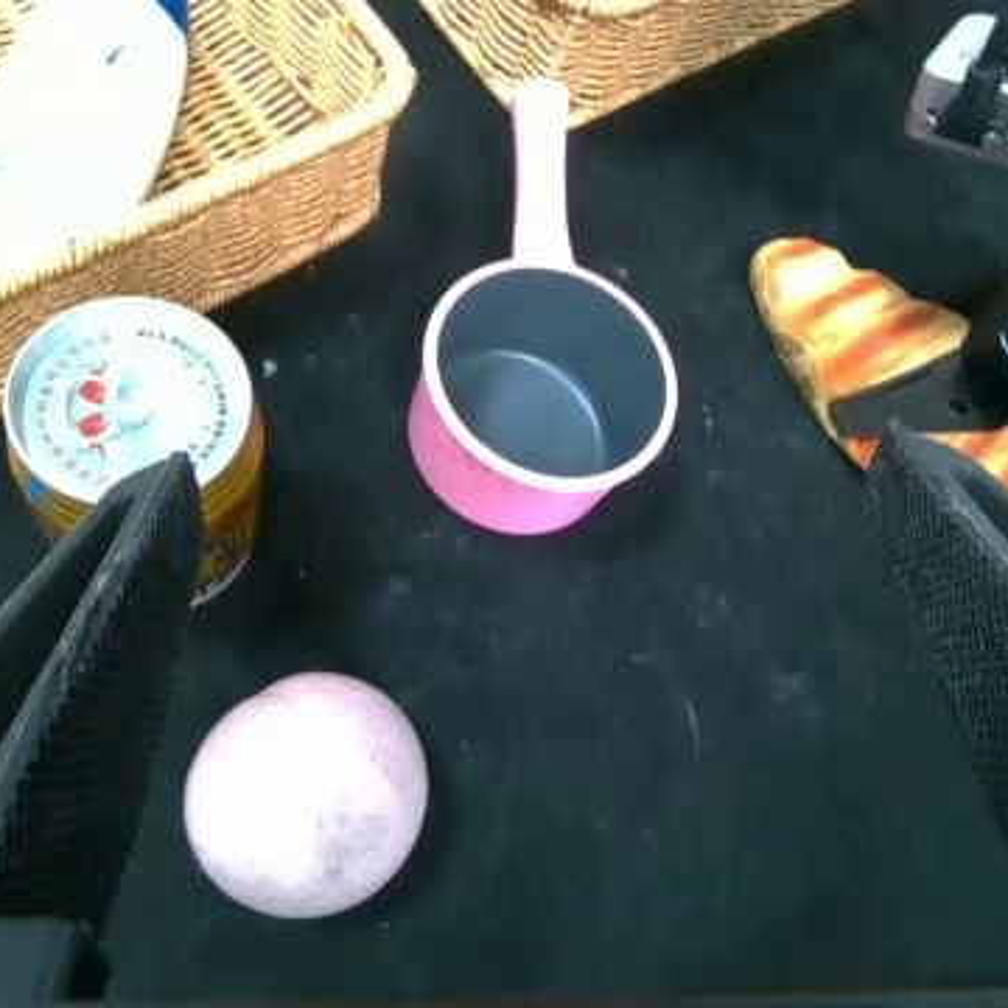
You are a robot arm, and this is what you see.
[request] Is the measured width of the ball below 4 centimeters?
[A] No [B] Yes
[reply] A
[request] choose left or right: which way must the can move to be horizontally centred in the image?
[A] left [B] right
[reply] B
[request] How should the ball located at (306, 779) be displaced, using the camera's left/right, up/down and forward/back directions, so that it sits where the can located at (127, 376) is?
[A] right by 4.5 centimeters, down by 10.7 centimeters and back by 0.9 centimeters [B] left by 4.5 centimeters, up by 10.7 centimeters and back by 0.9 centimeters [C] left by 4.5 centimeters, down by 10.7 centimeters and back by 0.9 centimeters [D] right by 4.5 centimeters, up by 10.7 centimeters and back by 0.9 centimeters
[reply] B
